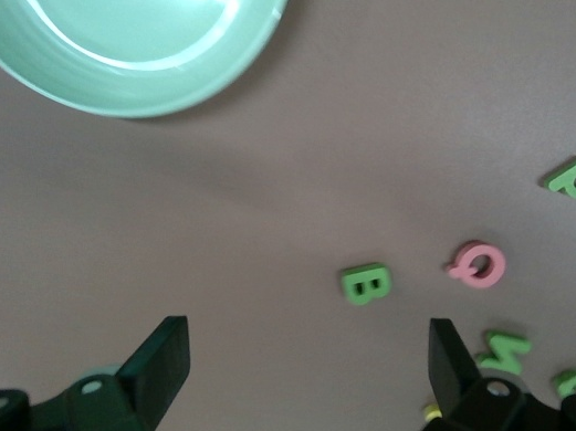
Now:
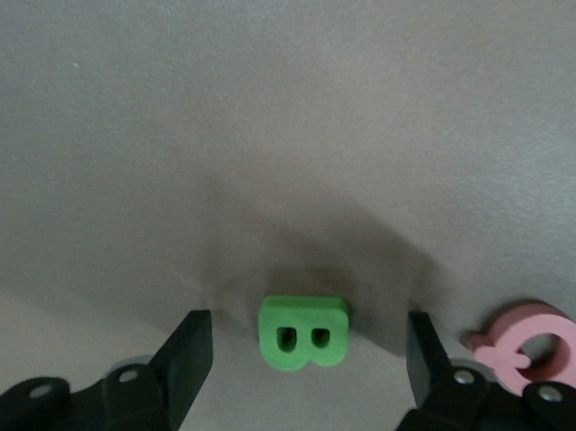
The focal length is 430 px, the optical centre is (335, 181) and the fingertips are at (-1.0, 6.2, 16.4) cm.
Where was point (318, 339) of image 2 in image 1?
[375, 284]
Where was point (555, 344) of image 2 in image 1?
[487, 258]
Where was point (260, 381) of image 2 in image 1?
[350, 313]
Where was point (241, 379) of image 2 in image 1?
[339, 316]
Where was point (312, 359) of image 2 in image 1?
[373, 296]
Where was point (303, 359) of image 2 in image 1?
[368, 297]
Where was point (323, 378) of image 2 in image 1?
[380, 303]
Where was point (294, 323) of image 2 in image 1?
[360, 280]
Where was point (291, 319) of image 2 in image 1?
[358, 279]
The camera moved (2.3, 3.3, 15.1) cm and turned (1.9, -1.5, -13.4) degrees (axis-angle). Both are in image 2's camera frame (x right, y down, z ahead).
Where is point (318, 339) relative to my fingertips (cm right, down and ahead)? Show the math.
Same point in image 1: (375, 284)
Lens distortion: small
Without the rotation = (375, 284) rotated by (-1.9, 1.5, 13.4) degrees = (360, 307)
Shift in x = 360 − 318 = 42 px
Pixels from centre = 360 − 335 = 25 px
Depth = (focal length × move right − pixels from centre × move ahead) ÷ shift = (430 × 2.3 − 25 × 15.1) ÷ 42 = (989 − 377.5) ÷ 42 = 611.5 ÷ 42 = 14.6 cm
Right of the camera = (x − centre x) × depth ÷ focal length = (318 − 335) × 14.6 ÷ 430 = -0.6 cm
Down from the camera = (y − centre y) × depth ÷ focal length = (339 − 181) × 14.6 ÷ 430 = 5.4 cm
Offset = (right, down, depth) − fingertips = (-0.6, 5.4, 14.6) − (-1.0, 6.2, 16.4) = (0.4, -0.8, -1.8) cm
Between the fingers? maybe
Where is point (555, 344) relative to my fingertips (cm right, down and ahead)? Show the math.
Same point in image 1: (487, 258)
Lens distortion: small
Without the rotation = (487, 258) rotated by (-1.9, 1.5, 13.4) degrees = (477, 309)
Shift in x = 477 − 555 = -78 px
Pixels from centre = 477 − 335 = 142 px
Depth = (focal length × move right − pixels from centre × move ahead) ÷ shift = (430 × 2.3 − 142 × 15.1) ÷ (-78) = (989 − 2144.2) ÷ (-78) = -1155.2 ÷ (-78) = 14.8 cm
Right of the camera = (x − centre x) × depth ÷ focal length = (555 − 335) × 14.8 ÷ 430 = 7.6 cm
Down from the camera = (y − centre y) × depth ÷ focal length = (344 − 181) × 14.8 ÷ 430 = 5.6 cm
Offset = (right, down, depth) − fingertips = (7.6, 5.6, 14.8) − (-1.0, 6.2, 16.4) = (8.6, -0.6, -1.6) cm
Between the fingers? no
